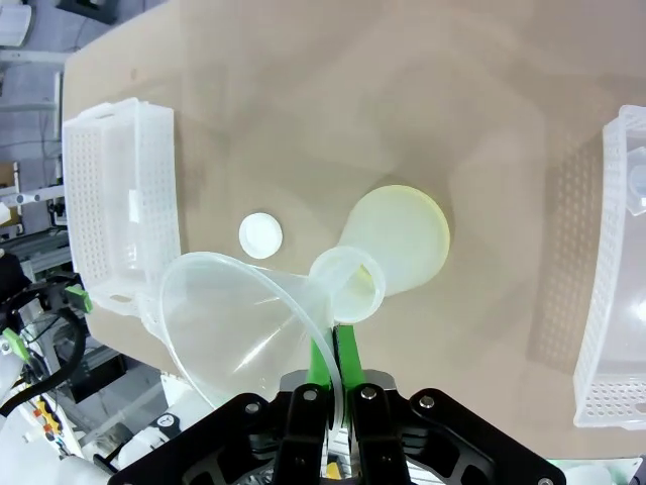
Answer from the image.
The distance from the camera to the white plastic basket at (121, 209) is 0.52 metres.
